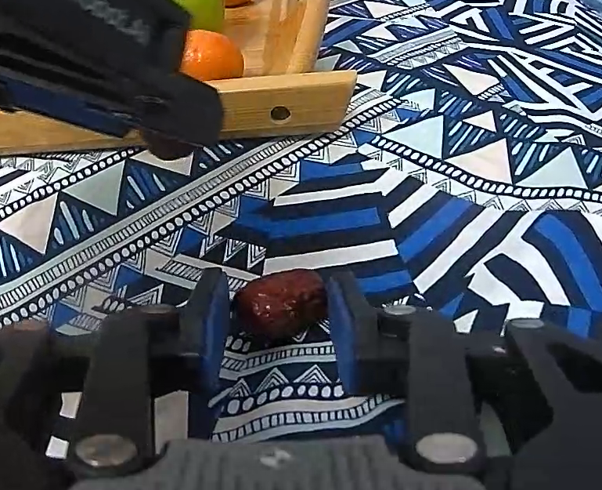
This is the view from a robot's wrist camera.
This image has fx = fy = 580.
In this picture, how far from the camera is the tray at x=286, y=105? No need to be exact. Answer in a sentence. In this image, the depth of the tray at x=286, y=105 is roughly 23 cm.
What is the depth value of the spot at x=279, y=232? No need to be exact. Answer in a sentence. The estimated depth of the spot at x=279, y=232 from the camera is 21 cm.
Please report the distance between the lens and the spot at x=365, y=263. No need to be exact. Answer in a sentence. The spot at x=365, y=263 has a depth from the camera of 20 cm.
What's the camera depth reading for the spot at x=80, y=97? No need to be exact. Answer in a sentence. The spot at x=80, y=97 lies at roughly 11 cm from the camera.
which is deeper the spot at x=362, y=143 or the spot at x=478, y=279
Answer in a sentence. In this photo, of the spot at x=362, y=143 and the spot at x=478, y=279, the more distant one is the spot at x=362, y=143.
